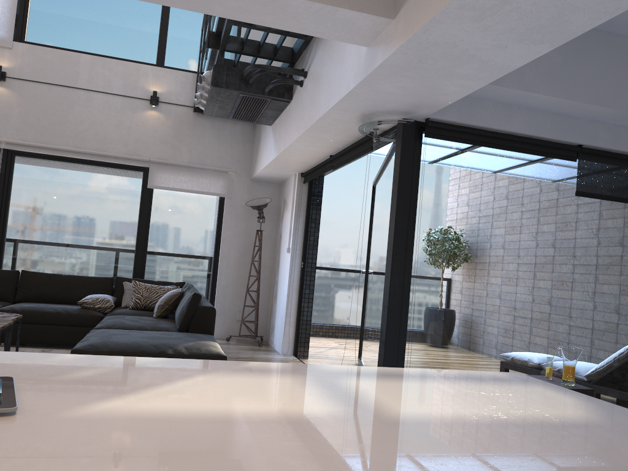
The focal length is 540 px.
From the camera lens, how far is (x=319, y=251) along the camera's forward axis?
44.4 metres

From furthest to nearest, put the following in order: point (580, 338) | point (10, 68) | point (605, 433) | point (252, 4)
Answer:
point (10, 68)
point (580, 338)
point (252, 4)
point (605, 433)

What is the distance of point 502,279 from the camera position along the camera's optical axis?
3905mm

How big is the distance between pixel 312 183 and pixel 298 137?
1.70 meters

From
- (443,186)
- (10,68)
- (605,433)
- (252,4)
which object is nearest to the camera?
(605,433)

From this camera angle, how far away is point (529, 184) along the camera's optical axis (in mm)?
3982

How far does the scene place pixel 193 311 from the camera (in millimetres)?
4630

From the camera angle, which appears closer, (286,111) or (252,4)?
(252,4)

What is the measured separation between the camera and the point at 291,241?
6.12 m

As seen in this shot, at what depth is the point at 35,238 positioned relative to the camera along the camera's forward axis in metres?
6.40

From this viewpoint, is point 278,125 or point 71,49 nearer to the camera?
point 278,125

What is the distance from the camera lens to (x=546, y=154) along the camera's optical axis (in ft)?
12.8

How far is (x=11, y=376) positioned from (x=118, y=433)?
380 millimetres

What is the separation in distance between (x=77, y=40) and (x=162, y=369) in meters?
6.42

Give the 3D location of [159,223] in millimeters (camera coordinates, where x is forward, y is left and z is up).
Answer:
(6769, 1928, 253)

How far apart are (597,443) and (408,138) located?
290 cm

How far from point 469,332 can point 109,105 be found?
5.05 metres

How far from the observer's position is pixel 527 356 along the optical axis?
3.94 m

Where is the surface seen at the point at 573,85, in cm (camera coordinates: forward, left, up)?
(359, -171, 104)

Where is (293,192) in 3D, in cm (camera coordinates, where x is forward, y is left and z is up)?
(621, 23, 59)

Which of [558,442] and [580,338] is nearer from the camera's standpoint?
[558,442]

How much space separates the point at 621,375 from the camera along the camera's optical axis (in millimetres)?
4160

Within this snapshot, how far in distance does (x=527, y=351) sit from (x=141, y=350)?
2704 millimetres
